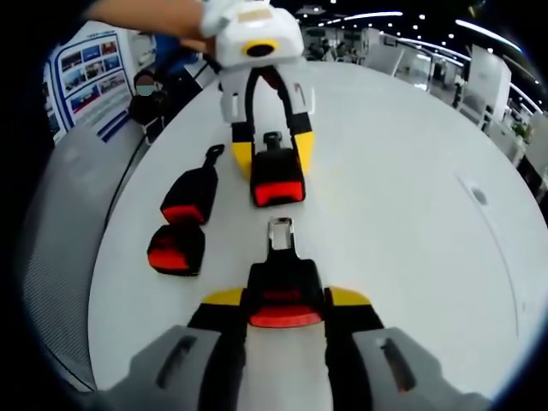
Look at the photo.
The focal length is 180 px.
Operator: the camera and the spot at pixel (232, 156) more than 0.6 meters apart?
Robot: no
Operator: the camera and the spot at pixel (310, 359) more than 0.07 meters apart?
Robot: yes
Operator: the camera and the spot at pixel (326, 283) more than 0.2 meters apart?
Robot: no
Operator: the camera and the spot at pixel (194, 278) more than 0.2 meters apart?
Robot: no
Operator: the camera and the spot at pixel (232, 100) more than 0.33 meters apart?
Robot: no
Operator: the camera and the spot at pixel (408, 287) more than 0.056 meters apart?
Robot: yes
